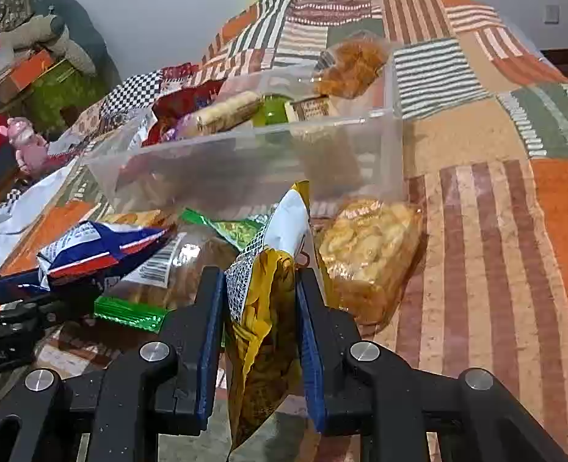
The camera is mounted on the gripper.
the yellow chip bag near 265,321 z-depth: 100 mm
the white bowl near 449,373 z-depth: not in view
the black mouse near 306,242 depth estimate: not in this picture
